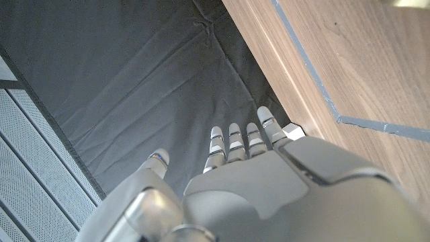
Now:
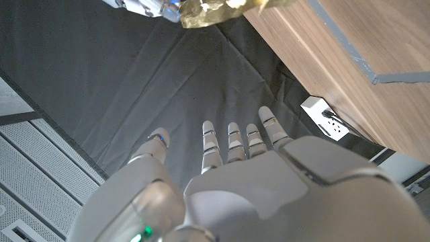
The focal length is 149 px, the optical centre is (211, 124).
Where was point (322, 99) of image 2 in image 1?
[299, 127]
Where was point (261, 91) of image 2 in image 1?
[248, 108]
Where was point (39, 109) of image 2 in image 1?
[25, 81]
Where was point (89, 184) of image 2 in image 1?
[58, 169]
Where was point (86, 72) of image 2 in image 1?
[83, 54]
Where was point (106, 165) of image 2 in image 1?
[84, 150]
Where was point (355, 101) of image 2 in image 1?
[324, 135]
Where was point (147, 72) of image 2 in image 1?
[145, 69]
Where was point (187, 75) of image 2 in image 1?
[183, 80]
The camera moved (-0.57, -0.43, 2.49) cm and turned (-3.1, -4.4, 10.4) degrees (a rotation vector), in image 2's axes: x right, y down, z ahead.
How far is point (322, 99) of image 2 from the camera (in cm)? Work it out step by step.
In image 1: (299, 127)
Lens distortion: small
Without the rotation = (299, 127) rotated by (3.1, 4.4, -10.4) degrees = (314, 101)
Parallax in x = 314 - 322 = -8 px, too small to triangulate
Depth by eye ~ 44.2 cm
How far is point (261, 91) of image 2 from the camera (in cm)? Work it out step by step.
In image 1: (248, 108)
Lens distortion: small
Without the rotation = (248, 108) rotated by (3.1, 4.4, -10.4) degrees = (256, 92)
Parallax in x = 256 - 261 = -5 px, too small to triangulate
Depth by eye ~ 54.5 cm
